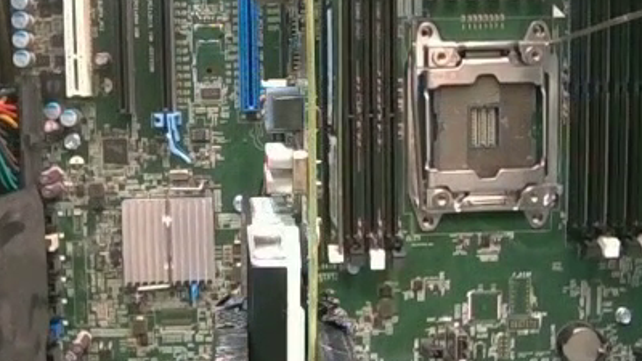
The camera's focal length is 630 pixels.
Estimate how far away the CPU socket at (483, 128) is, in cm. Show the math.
Real size ~ 8.3 cm
Endpoints: (483, 42), (483, 210)
Apparent size = 210 - 42 = 168 px
Distance from the camera = focal length * real size / apparent size = 630 * 8.3 / 168 = 31.1 cm
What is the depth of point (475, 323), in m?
0.32
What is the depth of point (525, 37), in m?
0.31
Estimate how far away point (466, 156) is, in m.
0.31
